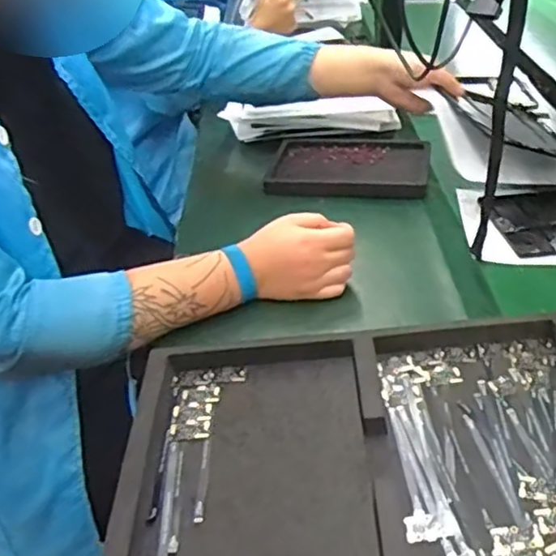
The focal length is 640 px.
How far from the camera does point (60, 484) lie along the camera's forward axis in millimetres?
771

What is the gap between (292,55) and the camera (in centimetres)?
92.0

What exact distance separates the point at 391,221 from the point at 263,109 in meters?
0.325

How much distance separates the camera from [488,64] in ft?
5.795

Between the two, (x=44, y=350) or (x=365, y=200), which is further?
(x=365, y=200)

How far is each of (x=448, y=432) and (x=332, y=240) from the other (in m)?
0.264

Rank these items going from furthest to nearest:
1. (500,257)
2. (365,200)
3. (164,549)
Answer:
(365,200) > (500,257) > (164,549)

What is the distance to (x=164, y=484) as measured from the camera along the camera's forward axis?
557 mm

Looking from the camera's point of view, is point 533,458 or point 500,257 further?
point 500,257

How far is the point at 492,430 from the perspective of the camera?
22.16 inches

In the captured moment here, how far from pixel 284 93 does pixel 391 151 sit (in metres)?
0.202

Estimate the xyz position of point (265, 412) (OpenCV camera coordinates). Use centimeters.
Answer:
(-1.0, 12.8, 61.7)

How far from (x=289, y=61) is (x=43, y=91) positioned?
0.340 metres

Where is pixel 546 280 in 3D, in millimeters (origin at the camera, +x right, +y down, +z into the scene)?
(333, 3, 768)

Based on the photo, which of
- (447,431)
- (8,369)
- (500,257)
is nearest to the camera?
(447,431)

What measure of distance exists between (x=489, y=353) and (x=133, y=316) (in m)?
0.370

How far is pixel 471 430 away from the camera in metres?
0.568

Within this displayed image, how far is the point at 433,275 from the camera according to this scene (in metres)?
0.765

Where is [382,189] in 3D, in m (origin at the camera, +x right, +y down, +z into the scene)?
(0.157, -0.132, 0.945)

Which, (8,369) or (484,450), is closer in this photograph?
(484,450)

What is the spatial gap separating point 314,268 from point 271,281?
0.171 ft

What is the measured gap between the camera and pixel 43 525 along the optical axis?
2.605ft

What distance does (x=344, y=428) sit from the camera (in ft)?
1.920
